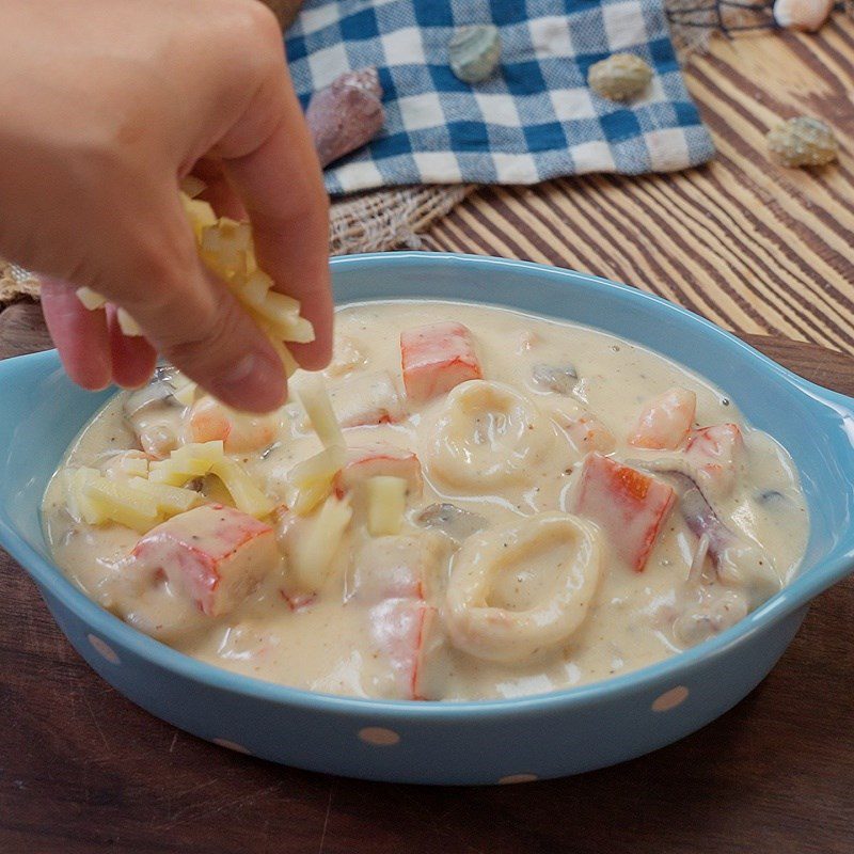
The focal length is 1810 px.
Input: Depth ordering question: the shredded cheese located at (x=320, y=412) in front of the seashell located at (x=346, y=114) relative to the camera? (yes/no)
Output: yes
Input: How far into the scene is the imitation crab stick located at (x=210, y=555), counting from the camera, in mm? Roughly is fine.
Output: 414 millimeters
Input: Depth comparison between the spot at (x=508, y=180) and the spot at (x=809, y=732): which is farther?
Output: the spot at (x=508, y=180)
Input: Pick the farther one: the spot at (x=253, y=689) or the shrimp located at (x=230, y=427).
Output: the shrimp located at (x=230, y=427)
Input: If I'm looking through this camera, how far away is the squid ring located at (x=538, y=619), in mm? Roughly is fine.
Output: 415 millimeters
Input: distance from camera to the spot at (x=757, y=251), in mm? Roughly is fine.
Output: 638 millimeters
